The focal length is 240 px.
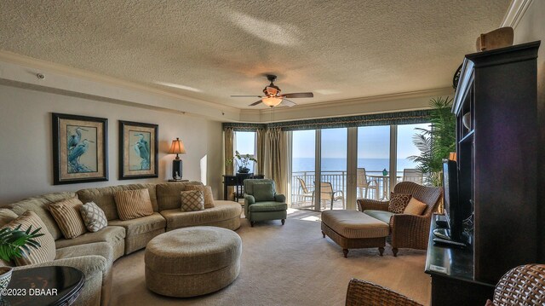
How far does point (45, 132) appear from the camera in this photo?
339cm

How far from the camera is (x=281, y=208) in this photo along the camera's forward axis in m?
4.80

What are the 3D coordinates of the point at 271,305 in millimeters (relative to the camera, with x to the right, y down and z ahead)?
(-12, 1399, 2221)

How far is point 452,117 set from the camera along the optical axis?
3.65 m

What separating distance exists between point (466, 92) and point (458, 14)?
82 centimetres

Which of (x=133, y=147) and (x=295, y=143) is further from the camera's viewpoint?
(x=295, y=143)

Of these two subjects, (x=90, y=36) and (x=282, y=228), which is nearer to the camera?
(x=90, y=36)

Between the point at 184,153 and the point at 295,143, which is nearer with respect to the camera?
the point at 184,153

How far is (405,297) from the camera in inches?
45.1

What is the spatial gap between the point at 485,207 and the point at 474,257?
29 centimetres

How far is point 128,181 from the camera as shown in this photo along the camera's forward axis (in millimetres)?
4426

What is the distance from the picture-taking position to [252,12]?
1.97 meters

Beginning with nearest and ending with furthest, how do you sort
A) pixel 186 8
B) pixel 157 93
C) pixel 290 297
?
pixel 186 8
pixel 290 297
pixel 157 93

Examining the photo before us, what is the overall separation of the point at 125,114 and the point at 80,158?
3.42ft

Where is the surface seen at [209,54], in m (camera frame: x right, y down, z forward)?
(-0.73, -1.14, 2.79)

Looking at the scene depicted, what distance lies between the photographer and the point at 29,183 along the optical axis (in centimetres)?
326

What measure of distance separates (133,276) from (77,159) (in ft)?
7.11

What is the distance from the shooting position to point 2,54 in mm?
2754

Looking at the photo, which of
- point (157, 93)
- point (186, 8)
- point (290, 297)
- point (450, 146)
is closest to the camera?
point (186, 8)

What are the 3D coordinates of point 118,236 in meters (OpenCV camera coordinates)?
(-1.97, 1.07, 3.10)

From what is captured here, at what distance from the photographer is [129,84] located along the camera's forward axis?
13.0 feet

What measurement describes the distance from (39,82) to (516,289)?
469cm

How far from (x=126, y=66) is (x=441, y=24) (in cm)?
357
